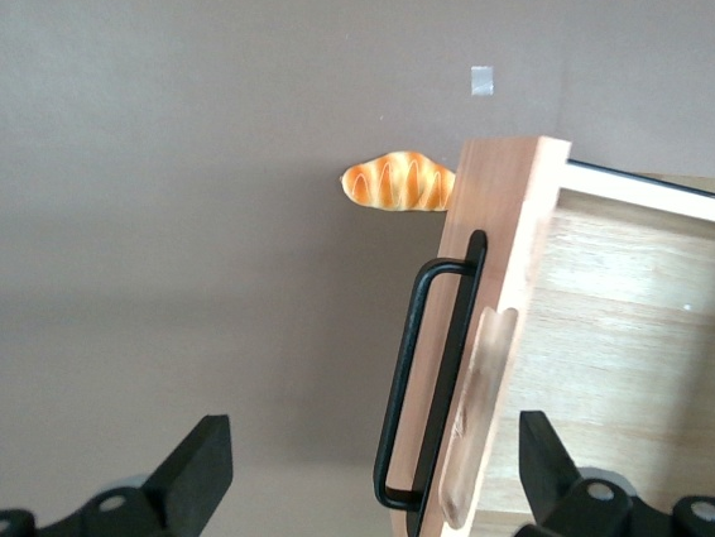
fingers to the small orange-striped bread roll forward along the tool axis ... 35.4cm
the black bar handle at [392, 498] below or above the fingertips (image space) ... below
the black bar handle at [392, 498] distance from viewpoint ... 31.1cm
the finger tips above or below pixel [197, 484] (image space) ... above
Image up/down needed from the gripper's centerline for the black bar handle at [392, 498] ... down
